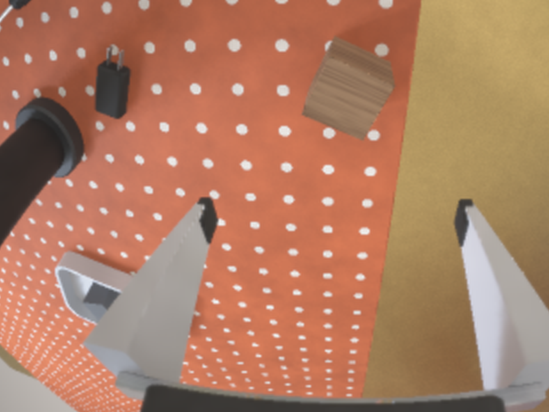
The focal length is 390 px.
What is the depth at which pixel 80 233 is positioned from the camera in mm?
490

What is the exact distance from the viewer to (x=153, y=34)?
0.964 feet

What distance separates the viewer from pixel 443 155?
1266 millimetres

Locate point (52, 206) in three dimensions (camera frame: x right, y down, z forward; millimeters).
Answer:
(-298, 8, 468)

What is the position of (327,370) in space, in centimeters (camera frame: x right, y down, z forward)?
(7.9, 28.2, 62.6)

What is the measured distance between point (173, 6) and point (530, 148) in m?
1.340

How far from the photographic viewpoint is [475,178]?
1303mm

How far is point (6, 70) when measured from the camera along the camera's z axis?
343 millimetres

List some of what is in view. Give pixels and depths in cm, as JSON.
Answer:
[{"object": "charger", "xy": [112, 86], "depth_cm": 31.3}, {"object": "block", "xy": [349, 89], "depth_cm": 24.6}]

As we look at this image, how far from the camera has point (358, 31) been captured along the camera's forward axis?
0.861 feet

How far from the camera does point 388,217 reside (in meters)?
0.376

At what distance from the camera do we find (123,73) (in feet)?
1.008
